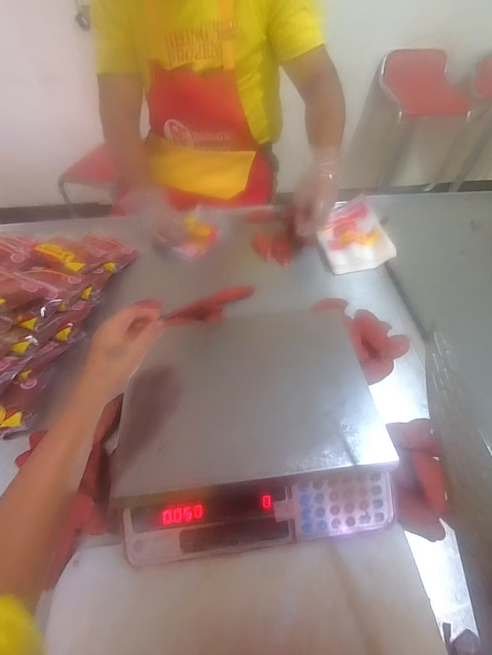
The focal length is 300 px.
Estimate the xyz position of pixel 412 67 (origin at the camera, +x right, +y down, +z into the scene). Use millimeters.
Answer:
(904, -1411, 1649)

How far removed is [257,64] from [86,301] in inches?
28.66

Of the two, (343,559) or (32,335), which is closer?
(343,559)

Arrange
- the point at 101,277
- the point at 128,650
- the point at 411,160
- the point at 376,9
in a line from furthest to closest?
the point at 411,160 > the point at 376,9 > the point at 101,277 > the point at 128,650

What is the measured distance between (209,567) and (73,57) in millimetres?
2085

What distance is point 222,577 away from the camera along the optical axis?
1.234 ft

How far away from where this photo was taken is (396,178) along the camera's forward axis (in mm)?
1966

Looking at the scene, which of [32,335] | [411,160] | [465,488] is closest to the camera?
[465,488]

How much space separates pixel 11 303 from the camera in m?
0.50

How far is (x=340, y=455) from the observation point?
15.02 inches

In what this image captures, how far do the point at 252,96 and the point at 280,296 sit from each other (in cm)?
56.5

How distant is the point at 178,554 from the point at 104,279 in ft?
1.86

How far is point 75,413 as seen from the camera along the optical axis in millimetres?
313

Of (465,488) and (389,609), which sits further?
(389,609)

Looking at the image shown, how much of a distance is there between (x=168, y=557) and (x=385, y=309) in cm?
58.9

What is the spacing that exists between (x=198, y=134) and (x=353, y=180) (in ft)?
4.32

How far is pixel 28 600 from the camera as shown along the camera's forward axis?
264 mm

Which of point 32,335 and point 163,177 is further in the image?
point 163,177

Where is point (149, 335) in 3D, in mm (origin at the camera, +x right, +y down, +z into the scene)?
(-121, 10, 383)

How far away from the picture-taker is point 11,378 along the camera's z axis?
20.25 inches

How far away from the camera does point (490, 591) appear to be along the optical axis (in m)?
0.25

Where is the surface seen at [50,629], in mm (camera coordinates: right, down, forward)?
(-227, 352, 354)

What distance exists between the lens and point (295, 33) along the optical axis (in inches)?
27.82
